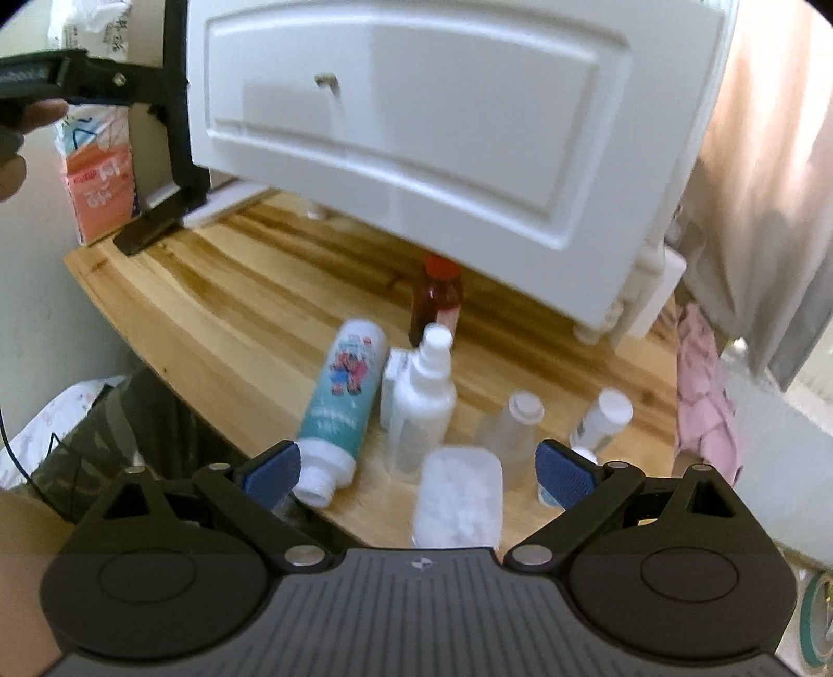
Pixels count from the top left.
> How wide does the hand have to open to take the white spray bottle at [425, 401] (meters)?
0.038 meters
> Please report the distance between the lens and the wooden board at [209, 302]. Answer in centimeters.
38.7 centimeters
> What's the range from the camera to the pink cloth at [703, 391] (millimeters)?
540 millimeters
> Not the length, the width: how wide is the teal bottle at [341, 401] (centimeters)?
4.5 centimeters
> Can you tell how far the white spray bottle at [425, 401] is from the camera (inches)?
8.6 inches
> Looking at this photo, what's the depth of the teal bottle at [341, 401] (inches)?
10.6 inches
